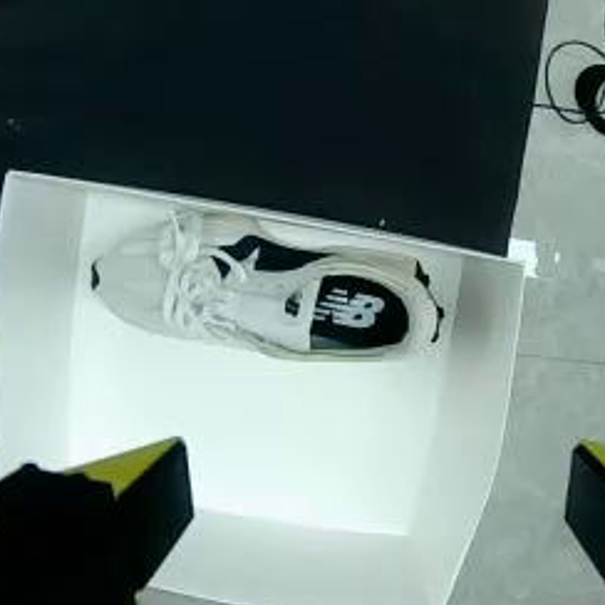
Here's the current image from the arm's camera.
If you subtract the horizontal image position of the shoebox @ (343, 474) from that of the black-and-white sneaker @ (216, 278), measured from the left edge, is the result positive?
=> no
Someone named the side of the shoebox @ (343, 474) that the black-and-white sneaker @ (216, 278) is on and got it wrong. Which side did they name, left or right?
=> right
